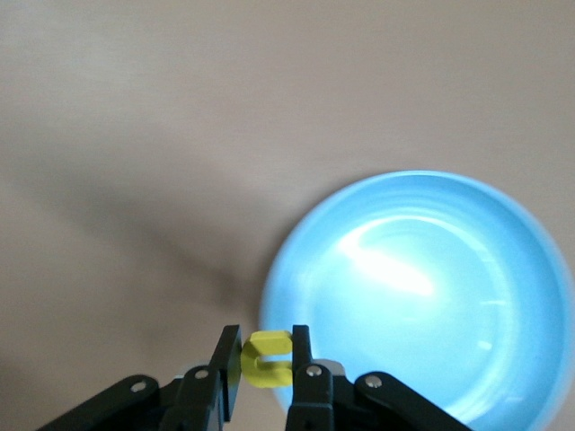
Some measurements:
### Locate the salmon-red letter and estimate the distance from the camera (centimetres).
Not in the image

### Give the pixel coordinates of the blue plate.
(502, 358)

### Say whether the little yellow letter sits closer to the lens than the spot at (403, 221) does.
Yep

